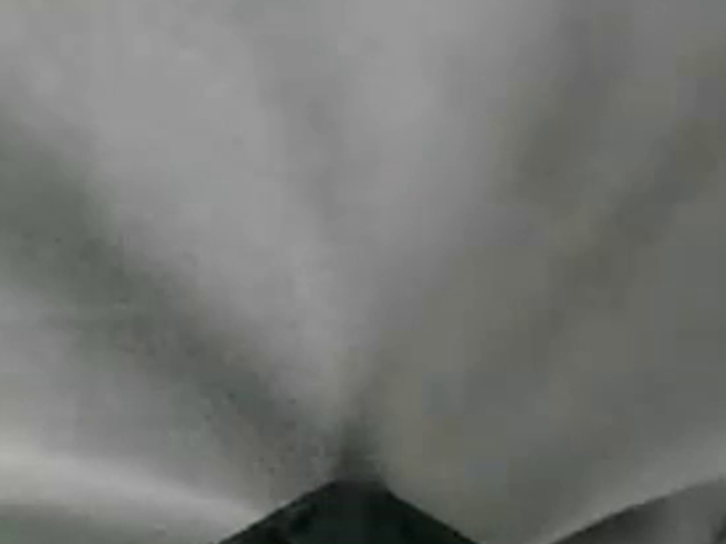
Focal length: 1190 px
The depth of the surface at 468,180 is 4.6 in.
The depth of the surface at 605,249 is 4.6 in.
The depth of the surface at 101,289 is 5.3 in.
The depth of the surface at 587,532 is 5.4 in.
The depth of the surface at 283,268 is 5.0 in.
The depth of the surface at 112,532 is 6.1 in.
